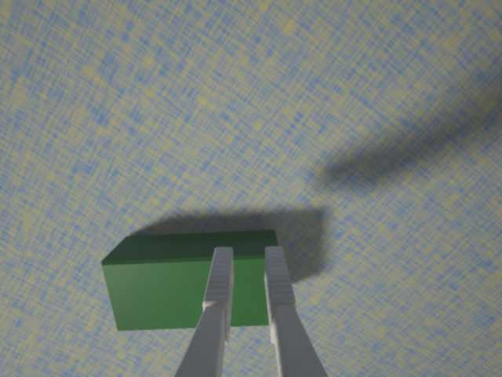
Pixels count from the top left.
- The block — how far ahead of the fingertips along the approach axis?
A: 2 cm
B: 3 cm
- A
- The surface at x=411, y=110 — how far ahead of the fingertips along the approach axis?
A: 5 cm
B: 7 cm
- A
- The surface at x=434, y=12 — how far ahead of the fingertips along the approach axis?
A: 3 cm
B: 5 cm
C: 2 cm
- B
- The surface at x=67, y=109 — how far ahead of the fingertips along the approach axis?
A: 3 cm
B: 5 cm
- B
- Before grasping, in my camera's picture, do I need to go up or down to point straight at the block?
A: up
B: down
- B
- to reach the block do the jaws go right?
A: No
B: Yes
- A
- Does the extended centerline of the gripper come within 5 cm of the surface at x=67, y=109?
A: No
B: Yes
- A
